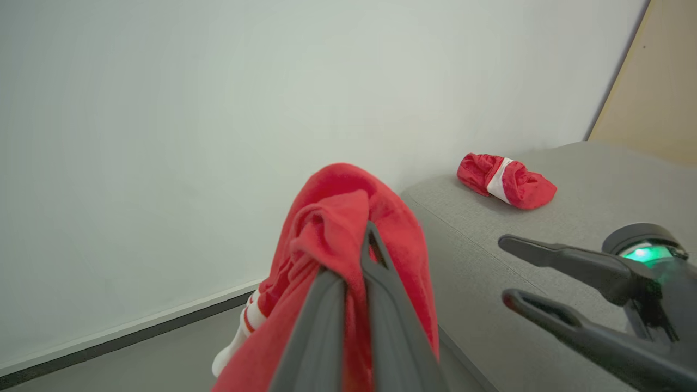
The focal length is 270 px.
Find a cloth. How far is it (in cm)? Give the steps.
Location: (494, 175)
Opposite edges: (500, 199), (513, 160)
Span in the image = √((513 - 500)² + (199 - 160)²) = 41 px
Physical span ≈ 8.7 cm
Distance from the camera = focal length · physical span / span in the image = 270 · 8.7 / 41 = 57.3 cm
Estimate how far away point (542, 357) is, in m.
0.40
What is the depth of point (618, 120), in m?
1.12
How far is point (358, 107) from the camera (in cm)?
63.2
